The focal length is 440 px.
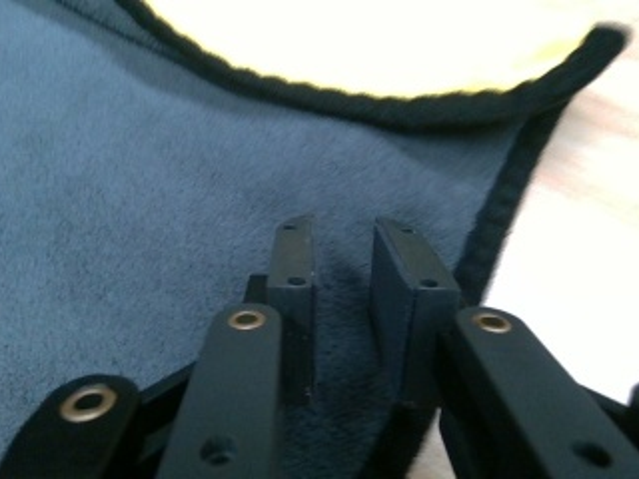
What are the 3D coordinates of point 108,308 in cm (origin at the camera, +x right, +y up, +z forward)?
(-4.9, -1.6, 9.9)

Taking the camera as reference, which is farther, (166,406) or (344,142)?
(344,142)

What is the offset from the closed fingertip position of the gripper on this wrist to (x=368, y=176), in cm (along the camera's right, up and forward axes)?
(0.8, 2.4, 0.9)

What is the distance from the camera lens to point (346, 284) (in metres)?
0.102

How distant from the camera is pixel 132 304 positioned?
3.91 inches

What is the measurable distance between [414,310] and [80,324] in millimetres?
75

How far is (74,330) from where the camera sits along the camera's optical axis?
9.7cm

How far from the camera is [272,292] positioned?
73mm

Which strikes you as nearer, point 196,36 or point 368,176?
point 368,176

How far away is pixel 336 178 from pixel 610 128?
9.8 cm

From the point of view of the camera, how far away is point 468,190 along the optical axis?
0.390ft

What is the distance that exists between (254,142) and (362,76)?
0.048 m

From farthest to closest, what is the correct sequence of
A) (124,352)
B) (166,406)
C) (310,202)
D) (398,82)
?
(398,82), (310,202), (124,352), (166,406)

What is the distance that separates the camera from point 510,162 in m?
0.126

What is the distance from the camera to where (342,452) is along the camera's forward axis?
84 mm

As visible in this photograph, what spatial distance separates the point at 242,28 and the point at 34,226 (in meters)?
0.107

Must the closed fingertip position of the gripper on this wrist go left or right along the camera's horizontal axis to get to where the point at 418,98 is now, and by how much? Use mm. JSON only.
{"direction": "right", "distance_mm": 25}

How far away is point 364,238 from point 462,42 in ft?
0.324

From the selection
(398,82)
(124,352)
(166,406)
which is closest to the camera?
(166,406)

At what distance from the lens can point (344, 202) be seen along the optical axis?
116 mm

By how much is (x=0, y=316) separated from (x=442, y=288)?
98 millimetres

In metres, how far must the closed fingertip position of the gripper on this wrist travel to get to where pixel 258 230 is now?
0.023

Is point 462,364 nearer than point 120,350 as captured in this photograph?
Yes

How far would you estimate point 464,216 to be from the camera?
11.2 centimetres

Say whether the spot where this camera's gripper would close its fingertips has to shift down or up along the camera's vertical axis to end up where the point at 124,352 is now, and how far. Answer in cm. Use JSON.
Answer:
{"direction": "down", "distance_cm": 1.9}

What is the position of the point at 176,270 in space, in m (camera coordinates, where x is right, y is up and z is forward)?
(-0.034, -0.007, 0.102)

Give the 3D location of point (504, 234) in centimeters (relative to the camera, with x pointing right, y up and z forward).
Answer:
(4.8, 0.1, 11.5)
